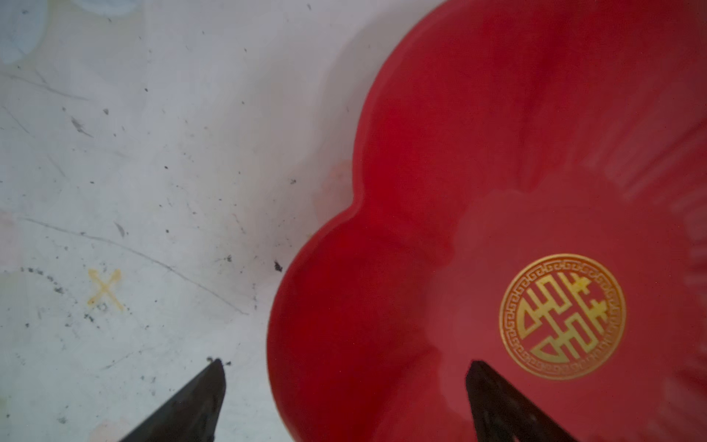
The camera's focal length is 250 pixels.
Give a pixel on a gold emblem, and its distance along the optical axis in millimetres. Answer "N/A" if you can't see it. (562, 317), 124 mm
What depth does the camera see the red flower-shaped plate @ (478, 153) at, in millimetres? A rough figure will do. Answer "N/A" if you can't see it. 111 mm.
